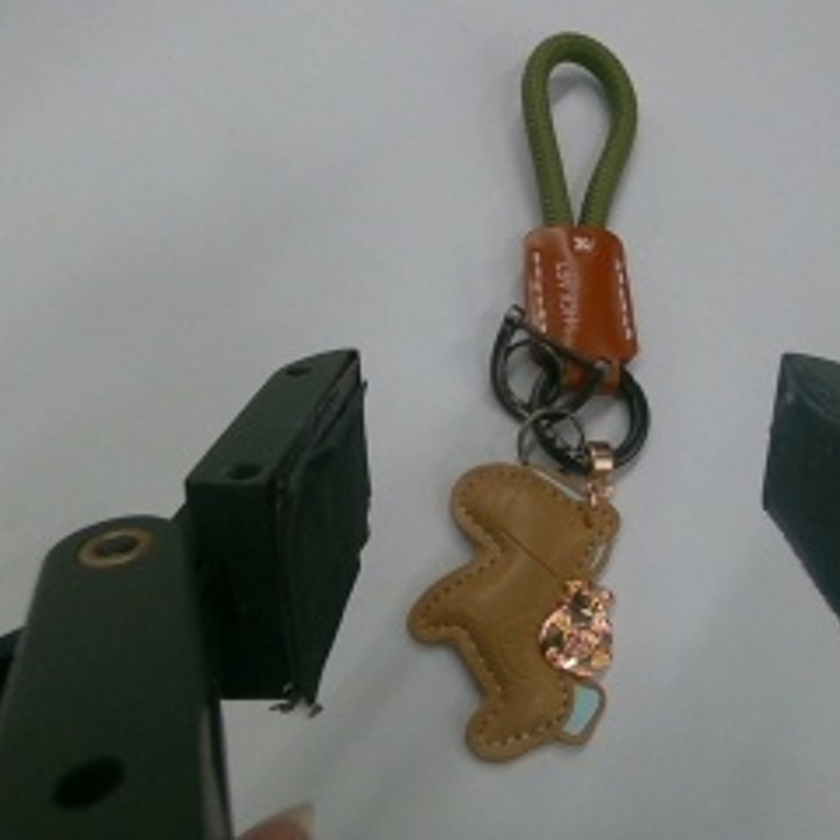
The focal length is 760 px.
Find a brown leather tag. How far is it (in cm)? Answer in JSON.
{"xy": [579, 306], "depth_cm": 17.4}
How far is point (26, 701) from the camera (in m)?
0.056
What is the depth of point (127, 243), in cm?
17.6
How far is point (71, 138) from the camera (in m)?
0.184
